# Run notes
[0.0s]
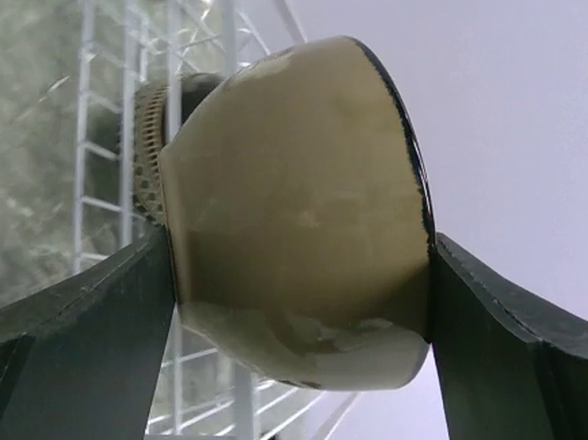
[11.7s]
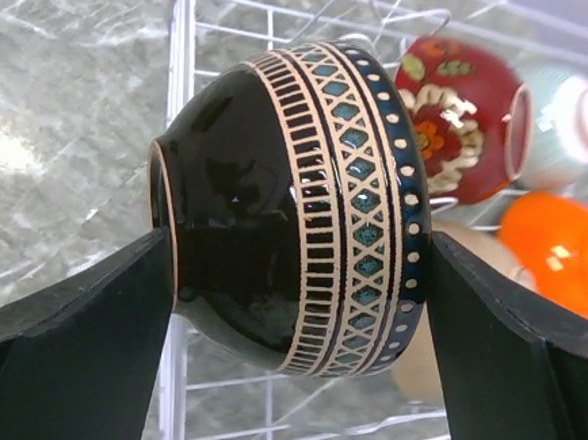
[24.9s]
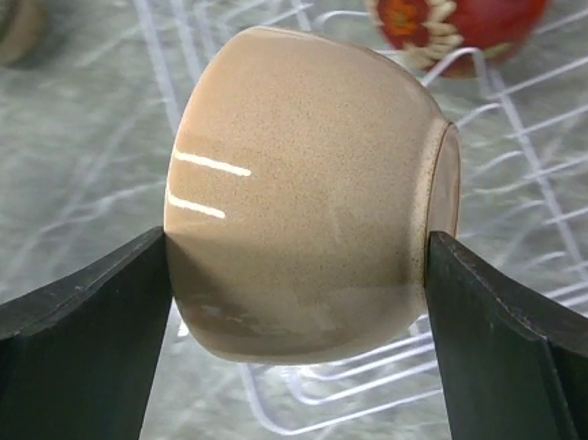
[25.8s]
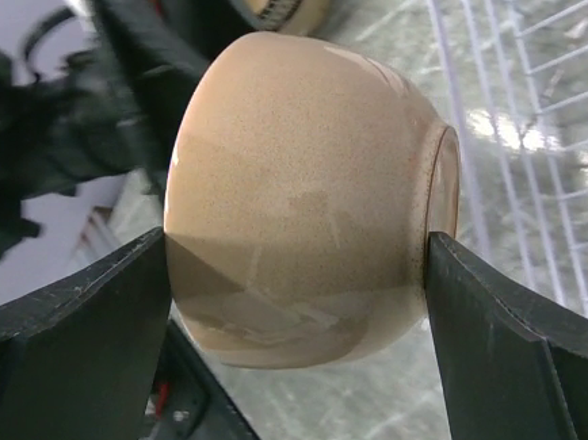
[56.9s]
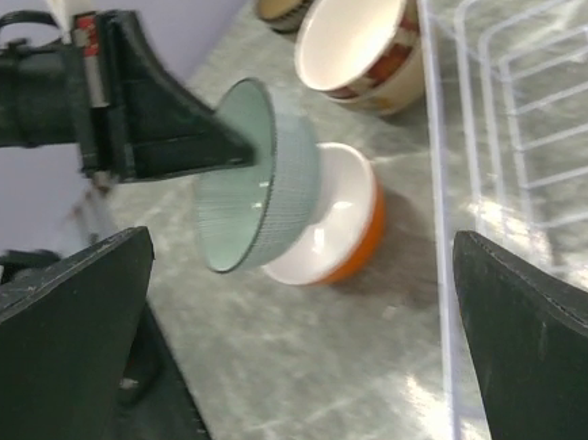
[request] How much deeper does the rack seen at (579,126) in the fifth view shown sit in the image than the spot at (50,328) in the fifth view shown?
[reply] about 25.0 cm
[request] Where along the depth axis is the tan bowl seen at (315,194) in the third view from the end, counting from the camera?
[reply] about 13.3 cm
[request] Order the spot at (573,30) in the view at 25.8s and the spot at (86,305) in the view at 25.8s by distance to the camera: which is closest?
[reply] the spot at (86,305) in the view at 25.8s
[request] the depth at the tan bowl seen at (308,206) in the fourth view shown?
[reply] about 13.4 cm
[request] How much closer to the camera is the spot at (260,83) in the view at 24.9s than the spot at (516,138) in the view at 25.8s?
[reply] 22.3 cm
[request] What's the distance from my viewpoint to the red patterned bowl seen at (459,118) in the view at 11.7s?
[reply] about 29.1 cm
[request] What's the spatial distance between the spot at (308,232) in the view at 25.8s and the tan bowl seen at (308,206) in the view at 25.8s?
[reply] about 0.6 cm
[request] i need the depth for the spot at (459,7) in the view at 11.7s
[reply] about 44.3 cm
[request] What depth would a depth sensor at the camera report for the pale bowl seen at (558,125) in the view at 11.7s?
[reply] about 40.0 cm
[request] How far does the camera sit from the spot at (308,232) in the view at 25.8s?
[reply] about 13.4 cm
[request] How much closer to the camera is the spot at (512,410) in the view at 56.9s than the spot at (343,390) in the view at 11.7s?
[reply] 27.4 cm
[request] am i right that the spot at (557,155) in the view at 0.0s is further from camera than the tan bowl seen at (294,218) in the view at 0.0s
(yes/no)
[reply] yes
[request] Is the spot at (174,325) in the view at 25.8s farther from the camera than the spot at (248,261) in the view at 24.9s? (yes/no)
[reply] yes
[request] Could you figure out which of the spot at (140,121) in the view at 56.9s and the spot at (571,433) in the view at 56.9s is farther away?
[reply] the spot at (140,121) in the view at 56.9s
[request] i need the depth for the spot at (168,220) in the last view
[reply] about 65.4 cm
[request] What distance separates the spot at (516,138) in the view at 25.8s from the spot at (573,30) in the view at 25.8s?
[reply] about 8.2 cm
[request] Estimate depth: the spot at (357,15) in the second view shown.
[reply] about 39.4 cm
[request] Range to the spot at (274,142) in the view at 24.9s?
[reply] about 13.4 cm
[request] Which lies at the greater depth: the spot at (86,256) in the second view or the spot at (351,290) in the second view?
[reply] the spot at (86,256) in the second view
